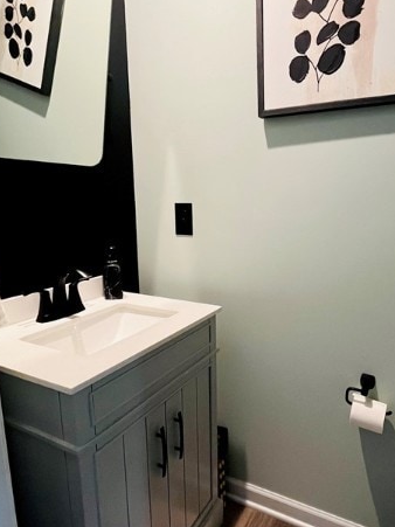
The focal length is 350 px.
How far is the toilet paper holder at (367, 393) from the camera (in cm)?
122.5
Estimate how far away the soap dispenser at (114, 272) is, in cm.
137.9
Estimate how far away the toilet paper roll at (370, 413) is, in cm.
116.8
